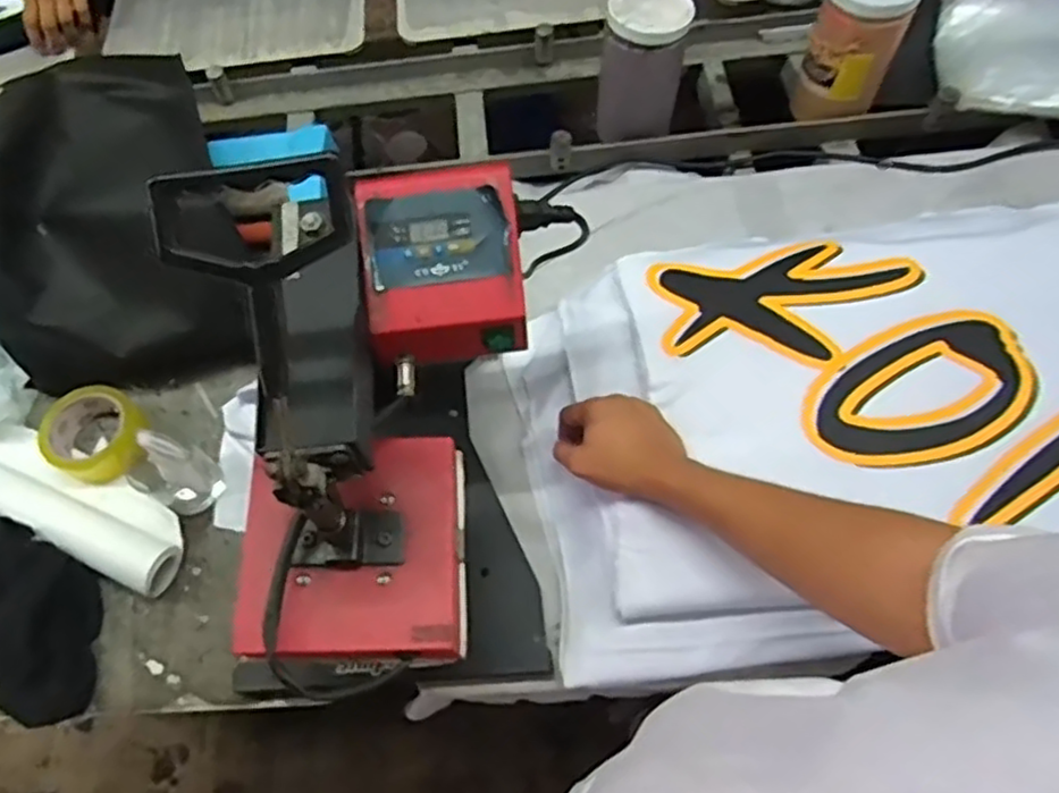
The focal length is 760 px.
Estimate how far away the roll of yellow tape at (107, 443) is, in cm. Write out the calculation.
Edge pixels: (38, 427), (148, 427)
Real size ~ 12.1 cm
Size in the image = 148 - 38 = 110 px
Depth = focal length * real size / size in the image = 760 * 12.1 / 110 = 83.6 cm
